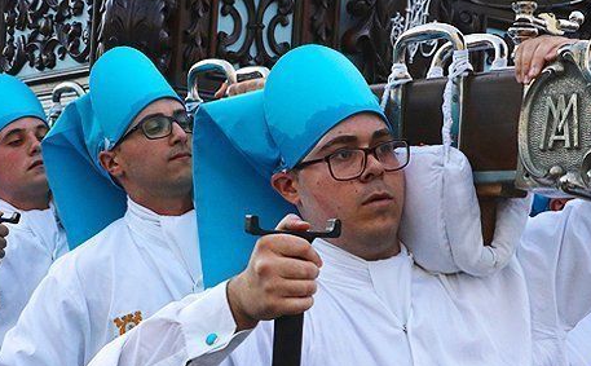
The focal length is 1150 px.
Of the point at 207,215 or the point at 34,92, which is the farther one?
the point at 34,92

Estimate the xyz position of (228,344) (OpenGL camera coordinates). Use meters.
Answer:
(-0.11, -0.27, -1.92)

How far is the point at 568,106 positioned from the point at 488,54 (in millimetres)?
2612

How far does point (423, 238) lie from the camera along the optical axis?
2.35 meters

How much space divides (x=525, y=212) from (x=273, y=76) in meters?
0.58

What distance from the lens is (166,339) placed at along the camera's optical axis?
1967mm

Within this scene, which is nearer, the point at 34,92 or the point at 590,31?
the point at 34,92

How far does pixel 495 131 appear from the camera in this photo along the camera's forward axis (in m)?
2.18

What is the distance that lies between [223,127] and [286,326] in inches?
29.3

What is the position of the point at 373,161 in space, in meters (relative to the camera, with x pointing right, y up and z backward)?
(0.15, 0.04, -2.29)

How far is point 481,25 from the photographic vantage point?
4.70 m

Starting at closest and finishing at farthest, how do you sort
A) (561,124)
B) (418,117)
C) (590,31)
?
(561,124) < (418,117) < (590,31)

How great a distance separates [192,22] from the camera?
12.8 feet

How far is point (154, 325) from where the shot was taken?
6.54ft

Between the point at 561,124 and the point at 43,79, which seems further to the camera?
the point at 43,79

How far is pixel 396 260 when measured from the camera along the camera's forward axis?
94.6 inches

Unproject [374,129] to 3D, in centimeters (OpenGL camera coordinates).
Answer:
(16, 11, -233)

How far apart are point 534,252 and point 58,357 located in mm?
1305

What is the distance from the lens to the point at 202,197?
8.32 ft

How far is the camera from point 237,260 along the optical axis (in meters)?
2.52

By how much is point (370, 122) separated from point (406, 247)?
0.29 m

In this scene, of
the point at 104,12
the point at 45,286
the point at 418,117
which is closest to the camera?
the point at 418,117

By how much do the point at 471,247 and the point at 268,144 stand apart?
48cm
